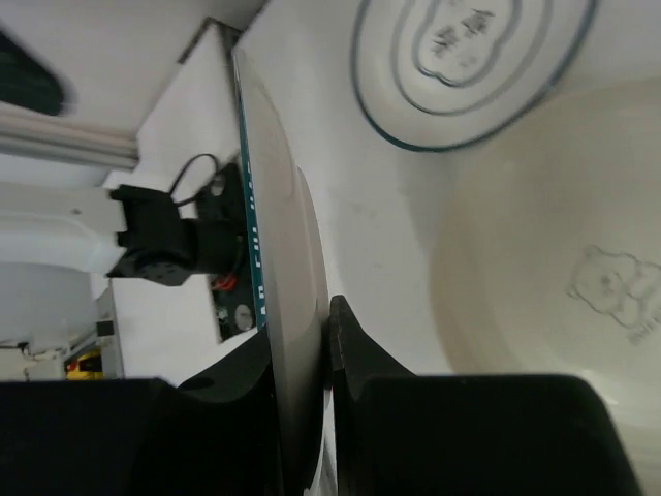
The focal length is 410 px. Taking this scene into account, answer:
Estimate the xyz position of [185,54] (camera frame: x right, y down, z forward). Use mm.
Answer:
(-214, -286, 588)

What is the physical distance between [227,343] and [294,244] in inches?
16.70

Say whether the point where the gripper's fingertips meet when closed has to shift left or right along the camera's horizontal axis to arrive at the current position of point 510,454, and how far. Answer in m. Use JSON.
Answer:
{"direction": "right", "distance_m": 0.018}

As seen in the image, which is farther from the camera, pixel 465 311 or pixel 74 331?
pixel 74 331

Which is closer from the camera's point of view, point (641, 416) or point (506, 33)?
point (641, 416)

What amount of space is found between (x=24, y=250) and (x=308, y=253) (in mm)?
310

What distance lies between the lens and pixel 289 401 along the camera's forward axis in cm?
8.4

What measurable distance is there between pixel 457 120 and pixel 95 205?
30.1 centimetres

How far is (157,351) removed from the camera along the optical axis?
63.9 cm

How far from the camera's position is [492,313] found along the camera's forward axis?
25.2 cm

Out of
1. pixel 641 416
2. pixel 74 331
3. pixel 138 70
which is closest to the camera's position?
pixel 641 416

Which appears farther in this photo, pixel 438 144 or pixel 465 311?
pixel 438 144

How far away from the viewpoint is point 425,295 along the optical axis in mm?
309

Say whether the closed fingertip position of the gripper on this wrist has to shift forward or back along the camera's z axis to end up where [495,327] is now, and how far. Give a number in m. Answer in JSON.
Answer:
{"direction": "forward", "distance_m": 0.101}

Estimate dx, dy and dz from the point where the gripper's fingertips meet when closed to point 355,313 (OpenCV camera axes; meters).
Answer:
(0.025, 0.035, 0.207)

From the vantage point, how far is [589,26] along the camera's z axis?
9.16 inches

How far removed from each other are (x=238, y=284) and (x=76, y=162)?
41.3 centimetres

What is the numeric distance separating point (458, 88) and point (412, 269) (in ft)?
0.445

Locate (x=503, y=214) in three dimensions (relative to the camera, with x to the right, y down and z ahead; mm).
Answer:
(104, -22, 247)

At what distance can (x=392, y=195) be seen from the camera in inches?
12.98

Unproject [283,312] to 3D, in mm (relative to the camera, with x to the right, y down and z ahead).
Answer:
(-11, 13, 89)

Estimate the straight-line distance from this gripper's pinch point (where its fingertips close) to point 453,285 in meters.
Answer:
0.139

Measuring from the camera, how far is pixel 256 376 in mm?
78

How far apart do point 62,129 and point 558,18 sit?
27.41 inches

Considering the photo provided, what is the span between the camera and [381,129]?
0.336 meters

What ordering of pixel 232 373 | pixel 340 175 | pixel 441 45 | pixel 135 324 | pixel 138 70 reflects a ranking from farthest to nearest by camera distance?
pixel 135 324 > pixel 138 70 > pixel 340 175 > pixel 441 45 > pixel 232 373

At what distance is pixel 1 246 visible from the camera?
0.998ft
